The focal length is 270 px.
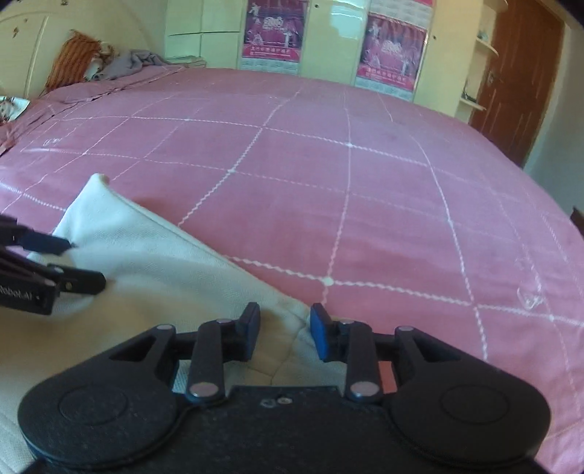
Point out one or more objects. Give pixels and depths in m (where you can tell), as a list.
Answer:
- grey cloth (128,62): 0.893 m
- bedspread (365,182): 0.369 m
- striped pillow (73,58)

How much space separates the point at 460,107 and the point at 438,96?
1.178 feet

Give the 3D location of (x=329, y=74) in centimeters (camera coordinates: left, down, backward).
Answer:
(-28.2, -114.5, -151.1)

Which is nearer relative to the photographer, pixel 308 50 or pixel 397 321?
pixel 397 321

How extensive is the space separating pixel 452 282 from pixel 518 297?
0.110 meters

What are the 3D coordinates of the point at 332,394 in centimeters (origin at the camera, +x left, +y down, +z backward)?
(-1.1, 3.4, -5.7)

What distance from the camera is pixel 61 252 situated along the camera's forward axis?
0.183 meters

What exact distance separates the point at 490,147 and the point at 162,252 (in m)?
1.049

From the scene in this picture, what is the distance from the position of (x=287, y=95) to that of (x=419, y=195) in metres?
0.517

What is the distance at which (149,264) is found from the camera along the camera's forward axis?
0.545ft

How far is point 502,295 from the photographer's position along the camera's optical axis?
23.4cm

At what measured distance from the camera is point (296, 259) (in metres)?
0.244

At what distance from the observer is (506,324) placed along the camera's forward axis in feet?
0.670

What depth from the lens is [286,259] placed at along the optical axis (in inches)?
9.55

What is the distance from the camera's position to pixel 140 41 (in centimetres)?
115.3

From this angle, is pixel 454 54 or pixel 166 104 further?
pixel 454 54

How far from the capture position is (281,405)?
5.4 cm

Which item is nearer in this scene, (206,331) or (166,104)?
(206,331)
